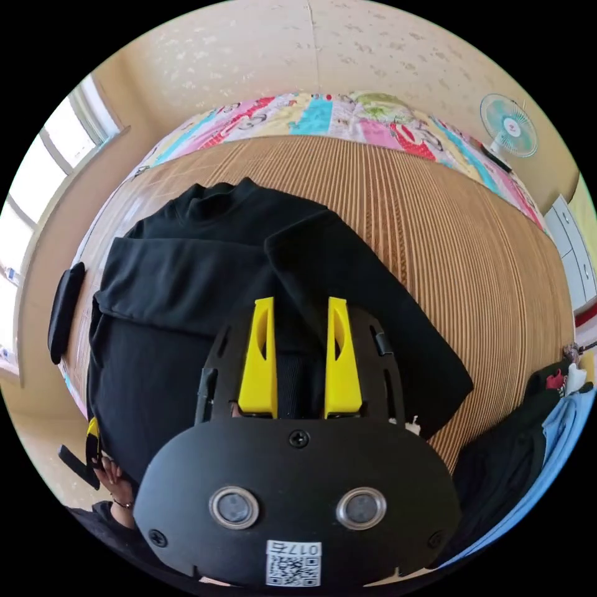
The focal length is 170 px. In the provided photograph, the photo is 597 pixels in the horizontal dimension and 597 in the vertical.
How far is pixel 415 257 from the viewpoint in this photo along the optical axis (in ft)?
0.78

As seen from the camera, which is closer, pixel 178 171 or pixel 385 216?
pixel 385 216

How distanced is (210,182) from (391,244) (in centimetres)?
44.5

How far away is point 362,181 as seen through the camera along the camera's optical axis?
0.978ft

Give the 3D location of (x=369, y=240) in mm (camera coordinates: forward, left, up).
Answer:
(252, -116, 104)

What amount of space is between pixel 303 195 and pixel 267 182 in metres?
0.10

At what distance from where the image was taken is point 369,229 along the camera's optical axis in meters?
0.26

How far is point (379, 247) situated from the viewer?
0.25 m

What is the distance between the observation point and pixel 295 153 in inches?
13.76

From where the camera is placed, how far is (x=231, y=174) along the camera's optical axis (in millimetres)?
344

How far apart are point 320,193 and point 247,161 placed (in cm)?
25.3

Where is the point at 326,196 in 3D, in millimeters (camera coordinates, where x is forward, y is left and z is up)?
(288, -54, 207)

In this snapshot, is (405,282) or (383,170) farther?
(383,170)

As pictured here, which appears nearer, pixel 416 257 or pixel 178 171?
pixel 416 257

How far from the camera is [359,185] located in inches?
11.61

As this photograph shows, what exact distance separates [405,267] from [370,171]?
26.5 cm

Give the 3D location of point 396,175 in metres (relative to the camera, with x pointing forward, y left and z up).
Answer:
(0.304, -0.238, 0.312)

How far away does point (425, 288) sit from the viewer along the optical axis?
22.0 cm

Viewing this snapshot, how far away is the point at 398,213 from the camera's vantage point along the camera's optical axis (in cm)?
26.6

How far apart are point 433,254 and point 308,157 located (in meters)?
0.36

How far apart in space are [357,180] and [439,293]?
280 mm
